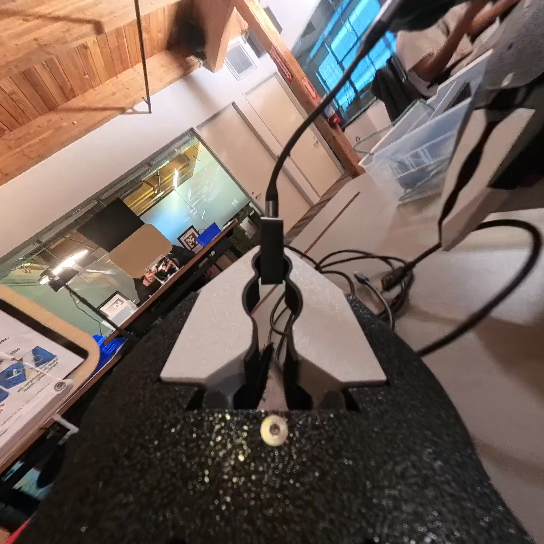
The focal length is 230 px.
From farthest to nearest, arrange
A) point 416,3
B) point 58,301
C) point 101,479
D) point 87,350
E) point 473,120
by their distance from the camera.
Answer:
point 58,301 → point 87,350 → point 473,120 → point 416,3 → point 101,479

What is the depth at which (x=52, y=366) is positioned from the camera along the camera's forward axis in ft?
1.075

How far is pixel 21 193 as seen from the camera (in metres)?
2.898

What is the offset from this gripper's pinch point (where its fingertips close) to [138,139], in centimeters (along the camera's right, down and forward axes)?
(-202.5, -198.4, 330.0)

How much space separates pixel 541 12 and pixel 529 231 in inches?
5.93

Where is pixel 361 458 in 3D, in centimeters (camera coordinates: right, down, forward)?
(1.8, 3.7, 4.6)

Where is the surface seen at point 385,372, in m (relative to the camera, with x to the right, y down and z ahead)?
(0.033, 0.029, 0.066)

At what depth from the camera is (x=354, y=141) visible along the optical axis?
4.206 meters

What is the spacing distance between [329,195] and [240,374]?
4.710 m

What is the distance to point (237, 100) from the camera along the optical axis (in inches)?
161.89

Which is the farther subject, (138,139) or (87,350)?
(138,139)

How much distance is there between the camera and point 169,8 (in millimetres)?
3039

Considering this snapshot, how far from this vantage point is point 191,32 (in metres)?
3.442

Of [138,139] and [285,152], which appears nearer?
[285,152]

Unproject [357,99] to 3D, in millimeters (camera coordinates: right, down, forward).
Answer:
(1686, -3403, 4490)

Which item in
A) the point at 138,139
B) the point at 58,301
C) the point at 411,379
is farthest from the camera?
the point at 138,139

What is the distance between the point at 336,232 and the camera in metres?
0.525

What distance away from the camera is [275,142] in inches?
173.88

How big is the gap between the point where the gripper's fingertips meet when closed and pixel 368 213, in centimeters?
39.7

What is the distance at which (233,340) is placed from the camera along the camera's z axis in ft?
0.243

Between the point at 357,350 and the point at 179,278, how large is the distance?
1.745m

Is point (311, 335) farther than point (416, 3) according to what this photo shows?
No

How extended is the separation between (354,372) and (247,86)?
17.666ft

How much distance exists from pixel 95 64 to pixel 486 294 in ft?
14.833

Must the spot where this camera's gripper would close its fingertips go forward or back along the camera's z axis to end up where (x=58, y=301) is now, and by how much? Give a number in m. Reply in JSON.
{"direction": "forward", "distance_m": 2.931}

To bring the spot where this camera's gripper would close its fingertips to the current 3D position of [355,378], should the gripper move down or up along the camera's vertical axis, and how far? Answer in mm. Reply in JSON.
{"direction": "down", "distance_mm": 45}

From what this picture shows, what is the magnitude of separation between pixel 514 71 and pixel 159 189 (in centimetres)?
420.8
